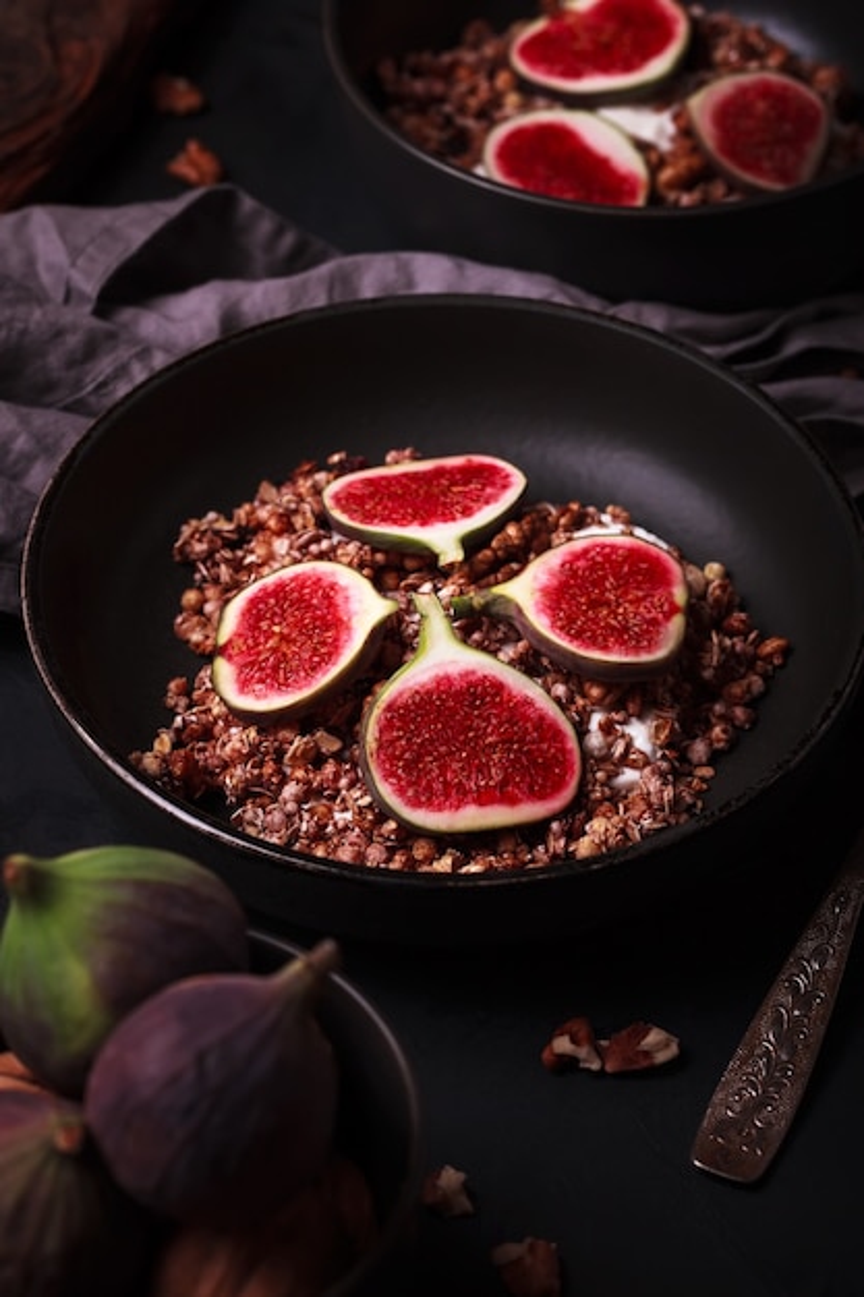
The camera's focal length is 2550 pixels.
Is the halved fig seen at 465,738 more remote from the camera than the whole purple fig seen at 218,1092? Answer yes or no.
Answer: Yes.
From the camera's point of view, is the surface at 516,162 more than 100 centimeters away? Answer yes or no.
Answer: No.
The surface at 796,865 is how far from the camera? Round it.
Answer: 61 centimeters.
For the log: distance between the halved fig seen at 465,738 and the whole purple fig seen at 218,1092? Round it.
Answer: 18 centimeters.
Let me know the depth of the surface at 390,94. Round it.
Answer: 82 centimeters.
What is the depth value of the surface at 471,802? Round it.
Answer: 59 centimeters.
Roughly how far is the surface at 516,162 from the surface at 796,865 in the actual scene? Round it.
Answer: 26 centimeters.
